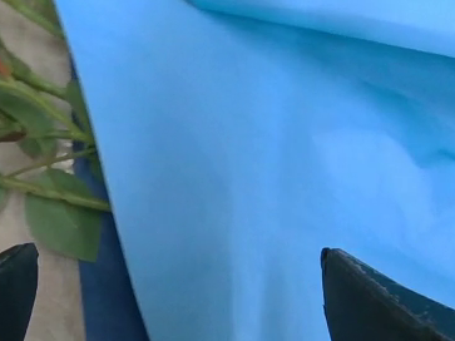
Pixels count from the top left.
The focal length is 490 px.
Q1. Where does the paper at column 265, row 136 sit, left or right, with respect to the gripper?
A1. Right

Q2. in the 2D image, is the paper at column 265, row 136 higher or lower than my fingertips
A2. Higher

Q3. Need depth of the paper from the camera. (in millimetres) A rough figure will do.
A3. 231 millimetres

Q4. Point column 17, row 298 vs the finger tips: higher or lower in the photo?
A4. Lower

